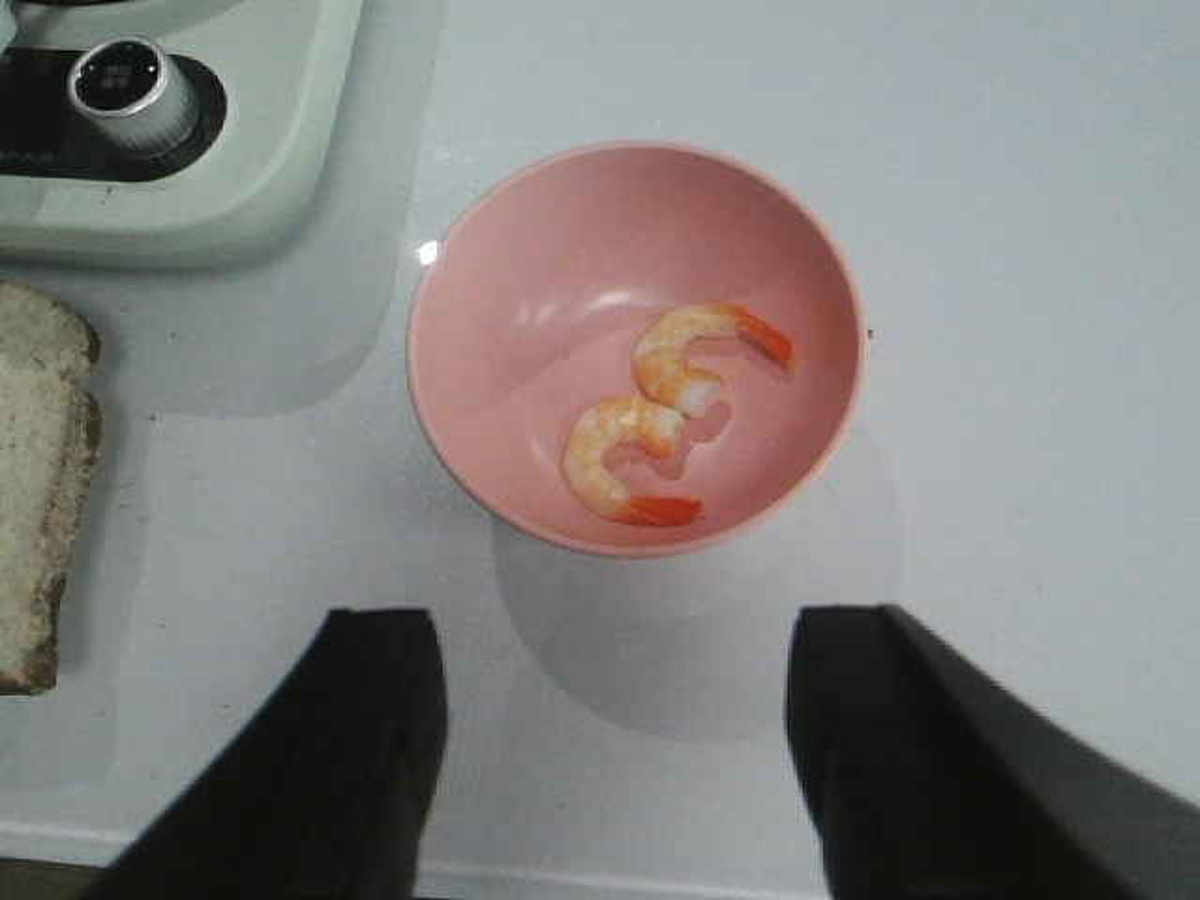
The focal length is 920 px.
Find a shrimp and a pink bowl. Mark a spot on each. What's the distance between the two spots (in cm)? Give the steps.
Shrimp: pixel (623, 420), depth: about 31.4 cm
Pink bowl: pixel (606, 235), depth: about 31.9 cm
Gap across the image: about 6.4 cm
Depth gap = 31.9 - 31.4 = 0.5 cm
Total distance = sqrt(gap across the image^2 + depth gap^2) = sqrt(6.4^2 + 0.5^2) = 6.4 cm
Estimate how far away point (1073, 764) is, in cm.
7.6
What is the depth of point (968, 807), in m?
0.078
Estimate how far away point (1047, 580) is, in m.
0.304
